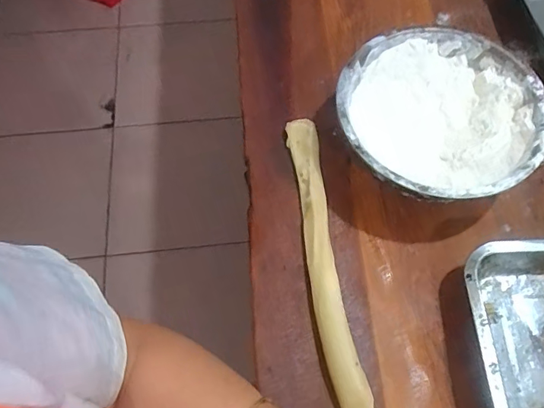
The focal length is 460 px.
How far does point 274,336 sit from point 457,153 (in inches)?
11.42

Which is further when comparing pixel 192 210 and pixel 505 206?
pixel 192 210

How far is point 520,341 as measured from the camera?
45.2cm

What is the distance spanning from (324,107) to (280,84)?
0.069 meters

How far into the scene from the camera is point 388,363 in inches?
17.83

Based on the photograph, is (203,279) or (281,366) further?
(203,279)

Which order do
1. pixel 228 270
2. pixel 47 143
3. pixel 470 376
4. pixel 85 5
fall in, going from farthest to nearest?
pixel 85 5 → pixel 47 143 → pixel 228 270 → pixel 470 376

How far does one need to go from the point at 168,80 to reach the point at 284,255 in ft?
3.693

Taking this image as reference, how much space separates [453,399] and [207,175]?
1.027 meters

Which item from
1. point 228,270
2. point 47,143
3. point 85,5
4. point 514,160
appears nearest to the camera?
point 514,160

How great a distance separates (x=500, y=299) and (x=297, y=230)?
0.227 metres

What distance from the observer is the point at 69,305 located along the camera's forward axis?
11.11 inches

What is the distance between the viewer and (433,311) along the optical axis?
1.548 feet

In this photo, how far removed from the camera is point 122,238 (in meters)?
1.271

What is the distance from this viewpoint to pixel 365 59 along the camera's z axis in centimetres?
53.1

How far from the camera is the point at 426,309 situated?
47.5 cm

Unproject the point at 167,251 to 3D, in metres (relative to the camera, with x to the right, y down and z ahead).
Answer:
(-0.270, 0.127, 1.216)

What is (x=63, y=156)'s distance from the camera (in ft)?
4.896

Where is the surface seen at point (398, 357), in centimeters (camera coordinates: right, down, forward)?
(12.8, 15.6, 45.4)

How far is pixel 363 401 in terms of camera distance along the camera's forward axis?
0.407m

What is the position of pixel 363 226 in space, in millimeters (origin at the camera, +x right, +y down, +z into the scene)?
(103, 27, 512)

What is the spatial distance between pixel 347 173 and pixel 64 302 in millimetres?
345

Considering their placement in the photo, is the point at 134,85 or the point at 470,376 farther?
the point at 134,85
